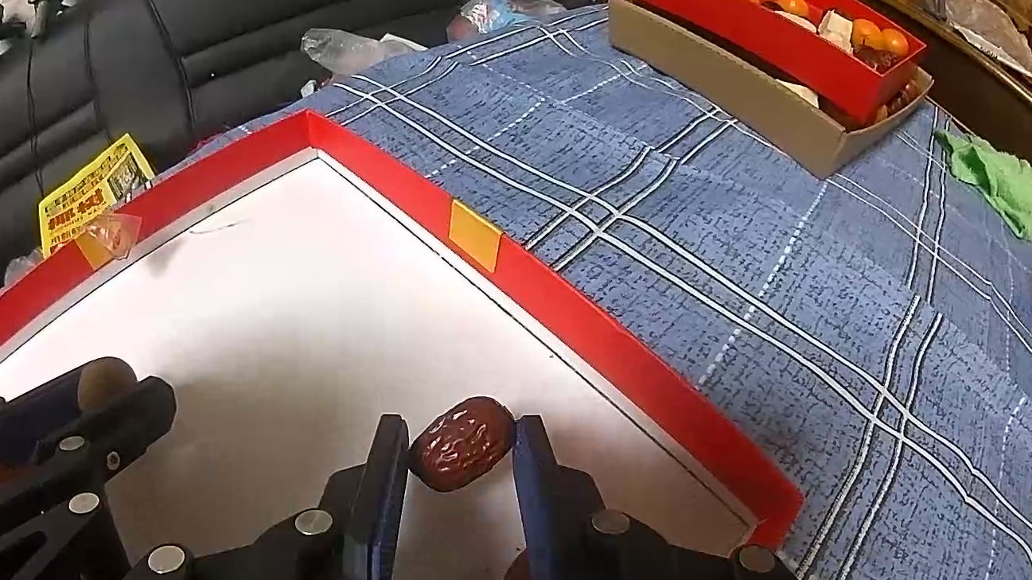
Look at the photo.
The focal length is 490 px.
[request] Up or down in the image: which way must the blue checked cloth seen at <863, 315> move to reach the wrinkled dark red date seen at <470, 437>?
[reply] Down
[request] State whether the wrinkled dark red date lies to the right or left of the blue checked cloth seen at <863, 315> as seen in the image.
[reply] Left
